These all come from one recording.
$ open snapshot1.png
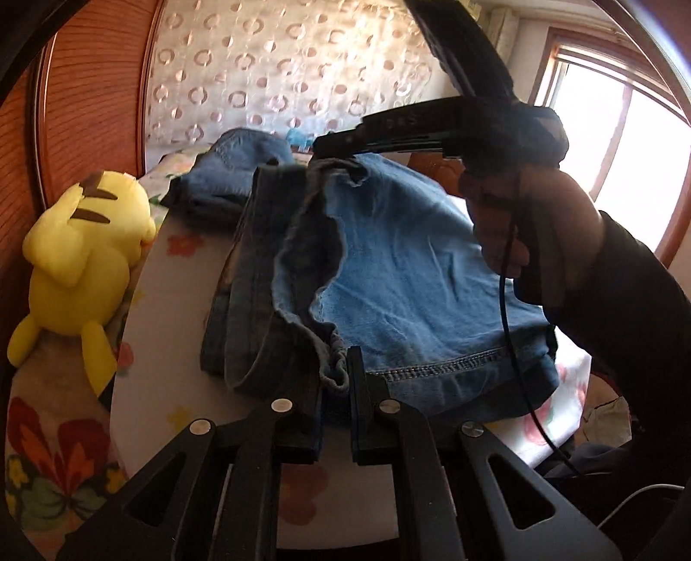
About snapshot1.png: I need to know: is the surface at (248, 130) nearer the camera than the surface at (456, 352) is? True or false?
False
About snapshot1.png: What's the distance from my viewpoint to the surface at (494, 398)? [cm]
16.9 cm
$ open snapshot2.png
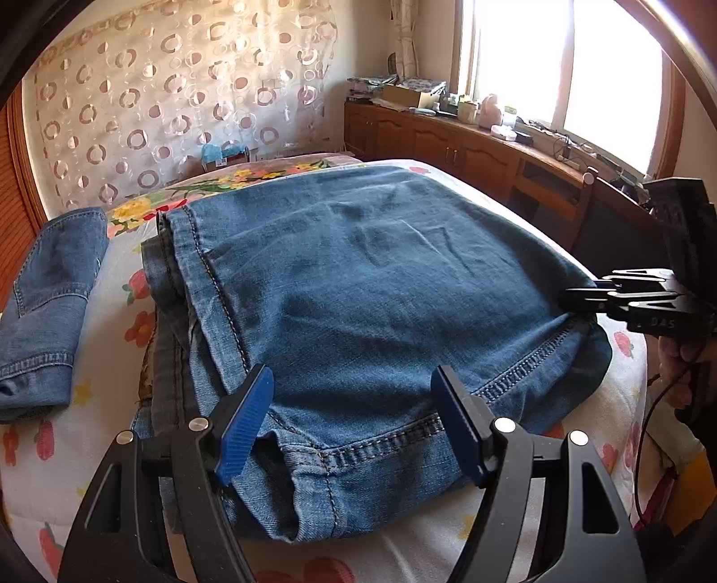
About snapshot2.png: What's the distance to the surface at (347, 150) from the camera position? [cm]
196.2 cm
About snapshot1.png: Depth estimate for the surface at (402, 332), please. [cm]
16.5 cm
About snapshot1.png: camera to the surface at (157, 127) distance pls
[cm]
135.1 cm
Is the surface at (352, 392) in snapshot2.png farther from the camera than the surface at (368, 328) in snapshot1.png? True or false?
False
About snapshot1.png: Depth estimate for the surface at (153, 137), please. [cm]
139.2 cm
